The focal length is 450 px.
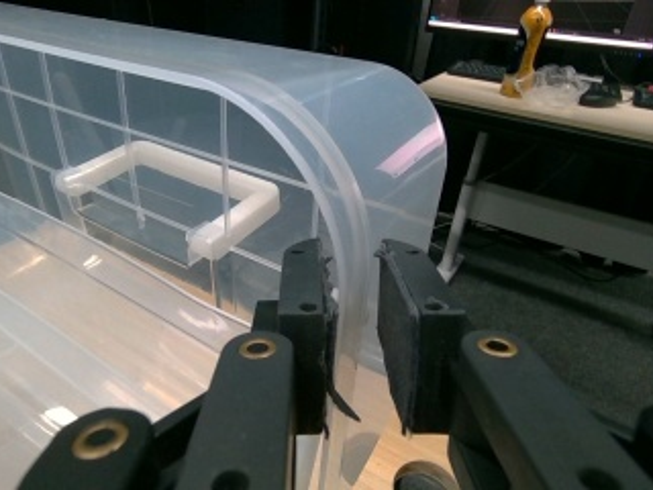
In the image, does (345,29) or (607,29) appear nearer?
(607,29)

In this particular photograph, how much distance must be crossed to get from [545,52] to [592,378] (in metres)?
0.935

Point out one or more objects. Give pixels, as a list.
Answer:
- white handle [192,170]

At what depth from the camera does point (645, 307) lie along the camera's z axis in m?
1.596

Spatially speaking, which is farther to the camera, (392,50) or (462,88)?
(392,50)

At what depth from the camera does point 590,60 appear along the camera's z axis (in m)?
1.192

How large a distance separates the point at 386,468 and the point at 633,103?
1.109 metres

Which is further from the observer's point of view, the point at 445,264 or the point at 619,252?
the point at 445,264

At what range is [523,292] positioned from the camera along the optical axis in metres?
1.616

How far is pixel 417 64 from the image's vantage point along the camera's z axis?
1615 mm

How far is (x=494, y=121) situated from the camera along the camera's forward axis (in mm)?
902

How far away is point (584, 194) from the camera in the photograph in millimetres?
1582

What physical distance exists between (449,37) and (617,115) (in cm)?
71.3

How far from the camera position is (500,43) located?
133.9cm

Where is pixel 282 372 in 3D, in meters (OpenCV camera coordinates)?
(-0.006, 0.019, 0.064)

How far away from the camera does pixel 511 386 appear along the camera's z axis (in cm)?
6.1

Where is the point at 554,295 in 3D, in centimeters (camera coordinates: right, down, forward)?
(82.2, 18.1, 162.1)

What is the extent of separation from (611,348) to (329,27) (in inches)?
57.95
